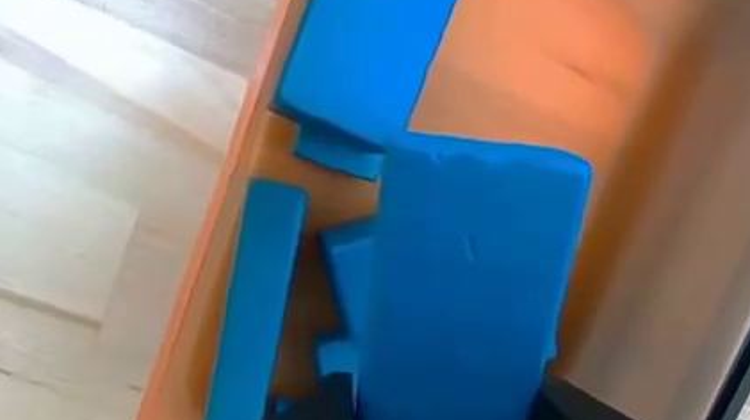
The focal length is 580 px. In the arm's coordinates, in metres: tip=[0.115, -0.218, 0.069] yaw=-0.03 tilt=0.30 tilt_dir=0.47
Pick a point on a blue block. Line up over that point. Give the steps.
Blue block: pixel (453, 356)
Where the gripper would land: (430, 396)
Gap right in the image ~ -0.003 m
Gap up in the image ~ 0.014 m
Image right, in the arm's axes = (cos(yaw), sin(yaw)) = (cos(-0.03), sin(-0.03)) = (1.000, -0.030)
Image up, in the arm's axes = (-sin(yaw), cos(yaw)) = (0.030, 1.000)
Move = gap right * image right + gap up * image up = -0.003 * (1.000, -0.030) + 0.014 * (0.030, 1.000) = (-0.003, 0.014) m
Goal = tip + move = (0.115, -0.218) + (-0.003, 0.014) = (0.112, -0.204) m
Distance to move = sqrt((-0.003)**2 + 0.014**2) = 0.014 m
Lined up already (within 0.02 m)? 0.014 < 0.02, so yes
